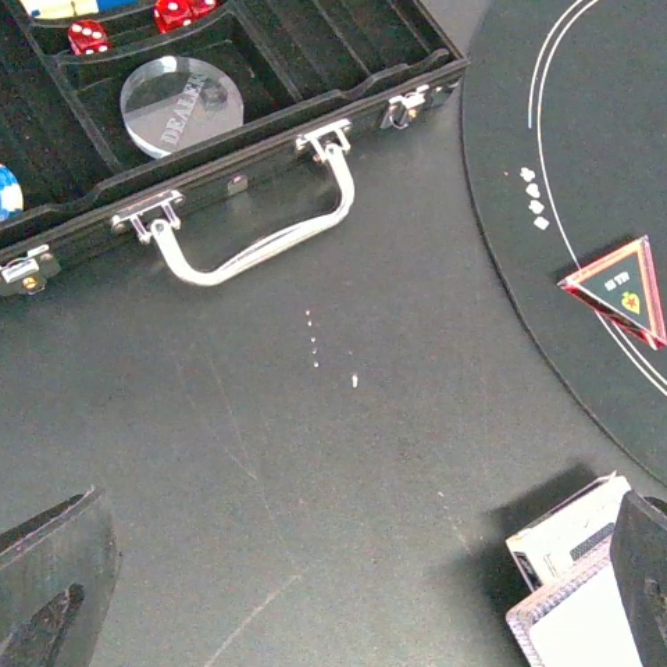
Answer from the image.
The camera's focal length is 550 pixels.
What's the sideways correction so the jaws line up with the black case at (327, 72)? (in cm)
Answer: 2.4 cm left
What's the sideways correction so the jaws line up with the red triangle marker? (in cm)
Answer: 14.5 cm right
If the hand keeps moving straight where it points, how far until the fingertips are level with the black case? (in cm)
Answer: Roughly 26.8 cm
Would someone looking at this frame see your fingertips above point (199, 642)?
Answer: Yes
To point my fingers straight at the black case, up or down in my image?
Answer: Up
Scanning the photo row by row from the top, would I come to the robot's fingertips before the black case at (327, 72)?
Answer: No
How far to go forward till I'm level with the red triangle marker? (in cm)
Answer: Roughly 22.6 cm
